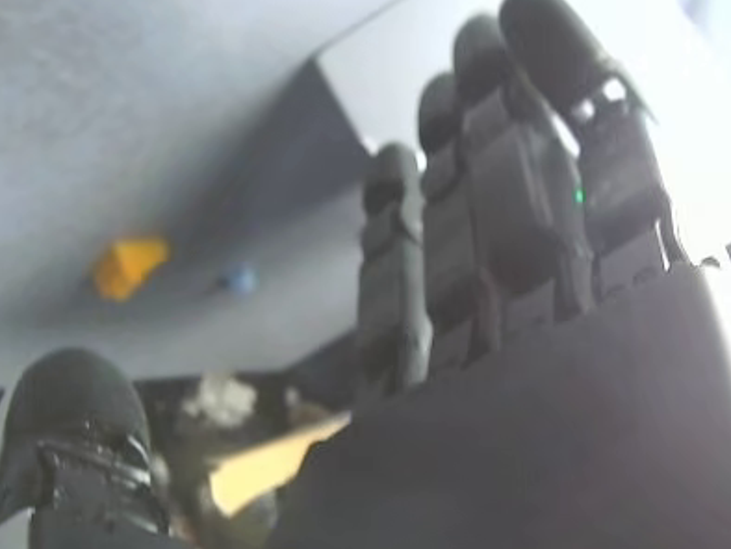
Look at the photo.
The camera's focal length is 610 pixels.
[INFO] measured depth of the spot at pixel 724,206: 8.8 in
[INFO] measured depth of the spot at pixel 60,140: 10.4 in
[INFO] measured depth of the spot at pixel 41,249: 13.2 in
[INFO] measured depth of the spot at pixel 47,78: 9.1 in
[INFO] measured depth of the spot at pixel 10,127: 9.6 in
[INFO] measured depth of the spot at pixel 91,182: 11.8 in
